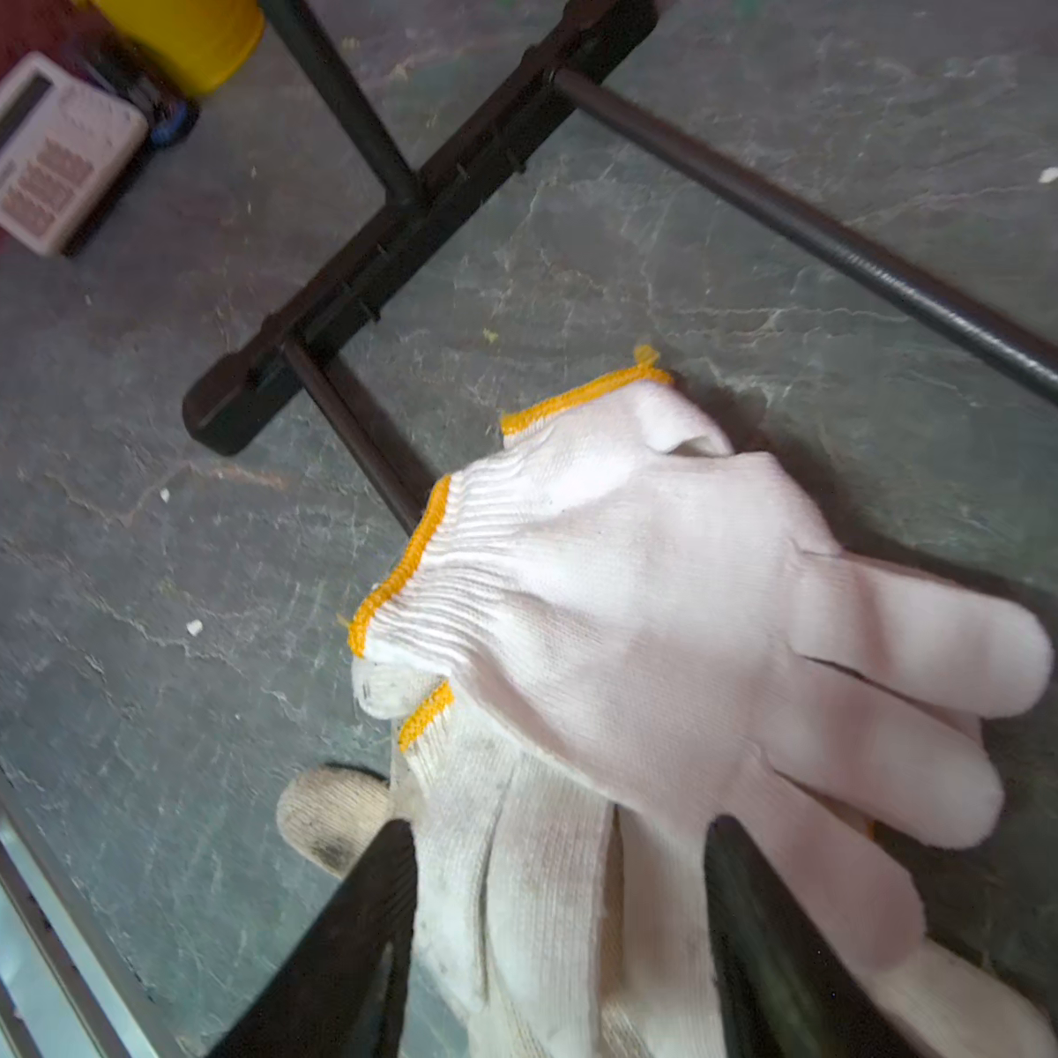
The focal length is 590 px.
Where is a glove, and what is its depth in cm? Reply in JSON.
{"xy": [629, 589], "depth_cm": 17.6}
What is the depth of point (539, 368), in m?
0.27
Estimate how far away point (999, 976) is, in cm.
15.9
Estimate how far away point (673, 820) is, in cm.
14.7
